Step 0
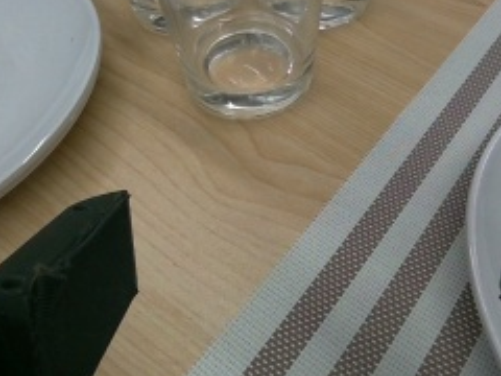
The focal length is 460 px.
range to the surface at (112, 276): 9 cm
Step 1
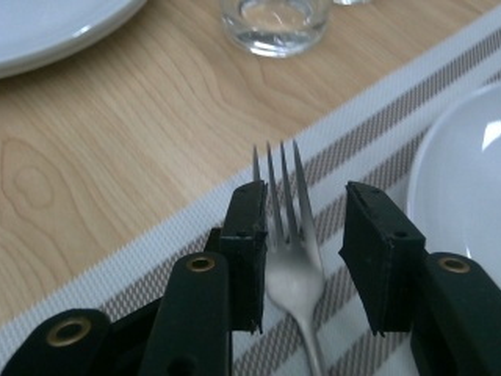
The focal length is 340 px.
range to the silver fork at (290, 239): 14 cm
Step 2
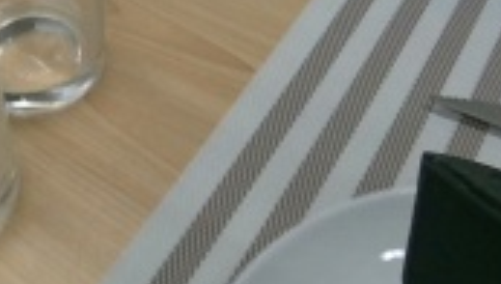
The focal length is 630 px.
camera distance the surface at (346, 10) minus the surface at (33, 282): 10 cm
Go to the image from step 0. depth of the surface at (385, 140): 20 cm
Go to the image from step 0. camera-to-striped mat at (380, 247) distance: 17 cm
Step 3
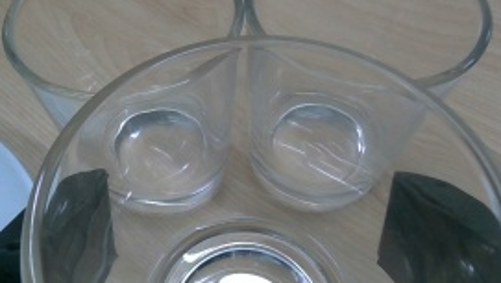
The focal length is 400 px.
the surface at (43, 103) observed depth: 10 cm
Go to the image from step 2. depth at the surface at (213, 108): 27 cm
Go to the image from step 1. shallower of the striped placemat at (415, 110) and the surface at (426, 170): the surface at (426, 170)
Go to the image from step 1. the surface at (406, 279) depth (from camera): 7 cm
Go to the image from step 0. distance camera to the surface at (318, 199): 19 cm
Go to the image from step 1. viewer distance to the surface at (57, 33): 17 cm
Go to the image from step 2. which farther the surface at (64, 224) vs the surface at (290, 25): the surface at (290, 25)
